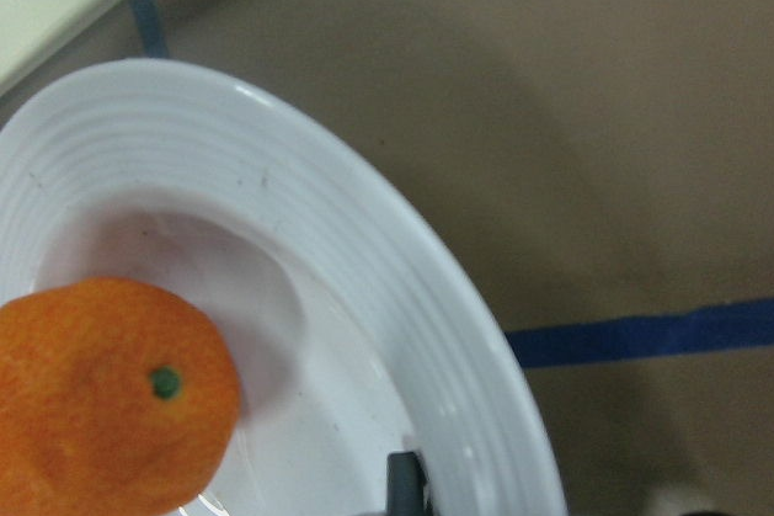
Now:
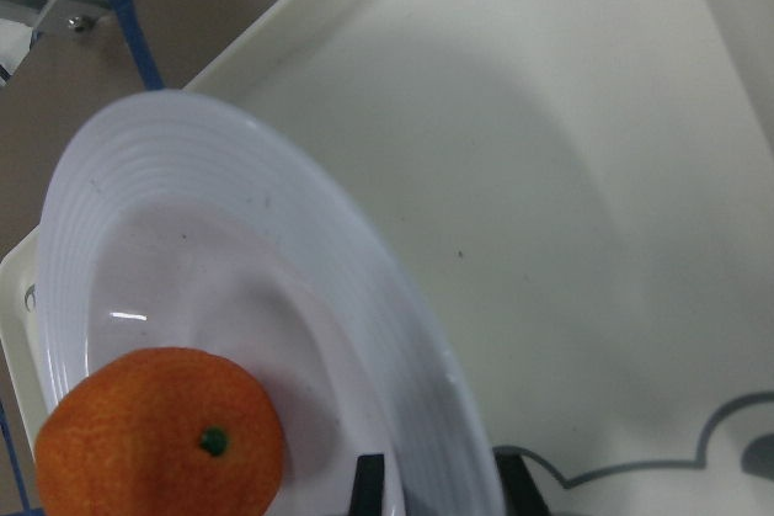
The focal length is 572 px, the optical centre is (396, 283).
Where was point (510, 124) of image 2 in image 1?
out of view
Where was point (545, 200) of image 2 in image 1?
out of view
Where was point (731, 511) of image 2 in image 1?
out of view
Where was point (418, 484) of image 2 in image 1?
moved
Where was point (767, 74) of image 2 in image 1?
out of view
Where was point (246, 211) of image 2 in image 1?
moved
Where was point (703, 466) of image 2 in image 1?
out of view
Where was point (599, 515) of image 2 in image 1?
out of view
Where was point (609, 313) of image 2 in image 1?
out of view
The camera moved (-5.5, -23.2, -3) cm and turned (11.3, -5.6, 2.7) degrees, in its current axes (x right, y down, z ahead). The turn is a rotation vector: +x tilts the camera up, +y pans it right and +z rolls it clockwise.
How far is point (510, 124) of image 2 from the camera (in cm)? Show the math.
Match in image 1: out of view, so can't triangulate
Estimated depth ≈ 15.9 cm
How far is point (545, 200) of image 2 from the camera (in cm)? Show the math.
Match in image 1: out of view, so can't triangulate
Estimated depth ≈ 15.6 cm
